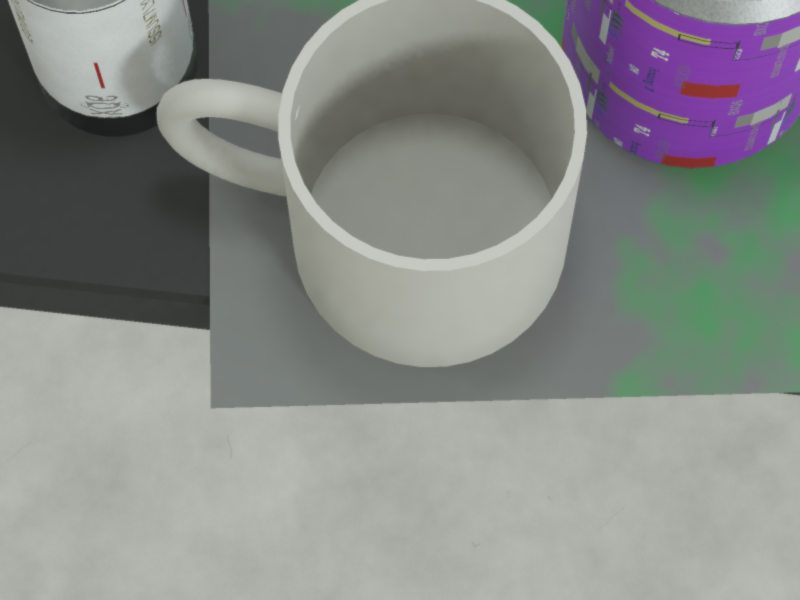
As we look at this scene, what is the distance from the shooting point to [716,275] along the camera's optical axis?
2.326ft

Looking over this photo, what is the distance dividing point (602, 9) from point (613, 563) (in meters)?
0.91

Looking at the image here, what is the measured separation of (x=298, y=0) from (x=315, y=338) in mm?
103

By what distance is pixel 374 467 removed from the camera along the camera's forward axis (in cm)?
154.3

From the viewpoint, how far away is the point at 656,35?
0.64m

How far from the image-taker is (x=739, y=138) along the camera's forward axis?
27.38 inches

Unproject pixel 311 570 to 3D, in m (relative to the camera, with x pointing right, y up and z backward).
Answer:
(-0.054, -0.164, -1.524)

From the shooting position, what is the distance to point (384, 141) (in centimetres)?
71.7

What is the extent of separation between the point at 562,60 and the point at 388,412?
0.93m

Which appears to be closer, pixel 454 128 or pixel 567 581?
pixel 454 128

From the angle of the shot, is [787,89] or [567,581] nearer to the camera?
[787,89]

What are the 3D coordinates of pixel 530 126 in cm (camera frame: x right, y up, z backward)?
(3.6, 4.8, -69.3)

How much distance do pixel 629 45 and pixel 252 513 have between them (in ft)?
3.01

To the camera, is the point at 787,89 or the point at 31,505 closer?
the point at 787,89

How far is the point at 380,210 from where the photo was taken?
71.1cm

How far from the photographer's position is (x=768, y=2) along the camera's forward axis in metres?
0.61

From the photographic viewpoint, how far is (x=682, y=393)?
69.9cm

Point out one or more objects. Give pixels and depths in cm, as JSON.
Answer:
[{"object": "mug", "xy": [413, 170], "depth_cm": 71.4}]
